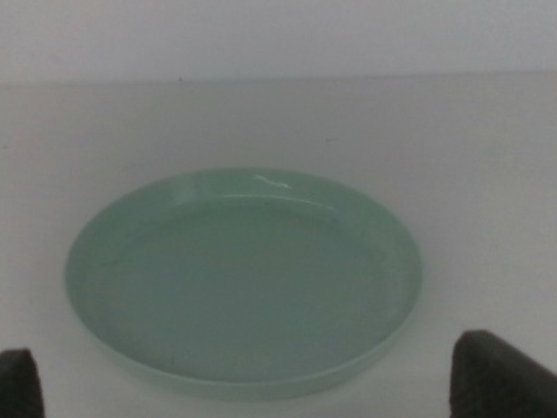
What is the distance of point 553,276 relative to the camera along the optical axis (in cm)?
39.3

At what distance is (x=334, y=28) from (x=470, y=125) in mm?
146

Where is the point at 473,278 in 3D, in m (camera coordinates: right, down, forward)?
(0.105, 0.038, 0.391)

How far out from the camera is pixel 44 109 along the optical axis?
1.914 feet

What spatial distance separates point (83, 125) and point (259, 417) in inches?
13.12

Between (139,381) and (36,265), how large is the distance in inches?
4.52

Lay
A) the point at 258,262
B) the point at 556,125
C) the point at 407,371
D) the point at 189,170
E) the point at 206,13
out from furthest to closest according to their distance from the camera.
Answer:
1. the point at 206,13
2. the point at 556,125
3. the point at 189,170
4. the point at 258,262
5. the point at 407,371

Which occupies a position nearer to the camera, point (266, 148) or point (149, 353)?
point (149, 353)

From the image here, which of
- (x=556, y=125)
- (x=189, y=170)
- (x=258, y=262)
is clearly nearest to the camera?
(x=258, y=262)

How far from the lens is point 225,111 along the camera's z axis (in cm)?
58.3

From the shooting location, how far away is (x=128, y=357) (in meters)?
0.307

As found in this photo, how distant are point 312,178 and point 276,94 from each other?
186 mm

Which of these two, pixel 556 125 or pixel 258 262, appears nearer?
pixel 258 262

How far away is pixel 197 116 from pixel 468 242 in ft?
0.831

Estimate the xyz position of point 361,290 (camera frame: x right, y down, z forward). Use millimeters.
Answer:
(43, 43, 377)

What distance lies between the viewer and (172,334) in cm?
34.4

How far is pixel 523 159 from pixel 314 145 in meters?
0.147

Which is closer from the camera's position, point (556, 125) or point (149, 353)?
point (149, 353)

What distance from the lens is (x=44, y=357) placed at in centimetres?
32.9

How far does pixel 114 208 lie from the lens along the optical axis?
0.417 meters

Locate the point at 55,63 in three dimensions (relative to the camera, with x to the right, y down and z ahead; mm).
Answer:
(-197, -129, 614)

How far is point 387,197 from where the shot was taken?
1.530 feet

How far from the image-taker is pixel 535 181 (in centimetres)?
48.7
